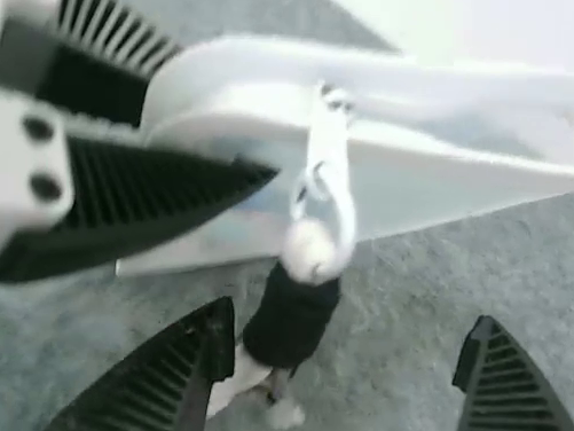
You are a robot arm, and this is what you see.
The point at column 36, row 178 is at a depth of 0.09 meters.
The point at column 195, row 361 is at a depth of 0.11 meters.
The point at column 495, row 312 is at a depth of 0.33 meters.
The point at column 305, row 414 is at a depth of 0.26 meters.
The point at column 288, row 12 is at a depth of 0.44 meters.
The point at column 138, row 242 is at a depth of 0.11 meters.
